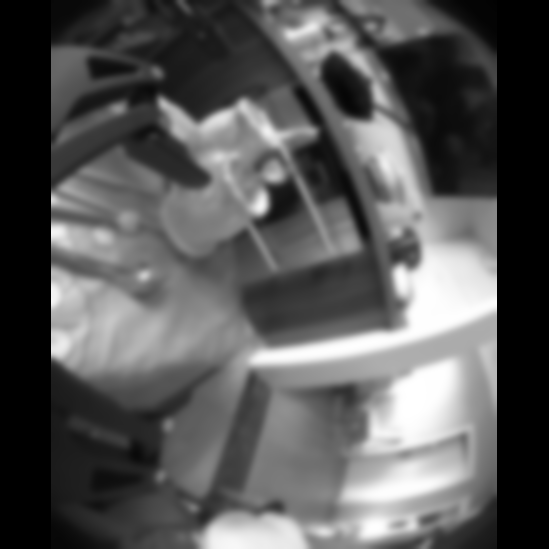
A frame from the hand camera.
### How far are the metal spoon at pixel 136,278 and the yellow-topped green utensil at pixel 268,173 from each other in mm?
I get 197 mm.

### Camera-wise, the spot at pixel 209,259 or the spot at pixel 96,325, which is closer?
The spot at pixel 96,325 is nearer the lens.

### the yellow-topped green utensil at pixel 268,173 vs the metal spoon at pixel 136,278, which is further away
It's the yellow-topped green utensil.

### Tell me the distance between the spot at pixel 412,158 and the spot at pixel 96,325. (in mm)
My estimate is 1413 mm.

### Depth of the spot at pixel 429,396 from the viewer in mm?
I'd say 2148 mm.

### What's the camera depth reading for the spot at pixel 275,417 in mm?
It's about 1159 mm away.

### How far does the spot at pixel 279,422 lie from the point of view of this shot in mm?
1175 mm from the camera.

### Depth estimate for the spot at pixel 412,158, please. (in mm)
873 mm from the camera.

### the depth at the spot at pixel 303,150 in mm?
About 545 mm from the camera.

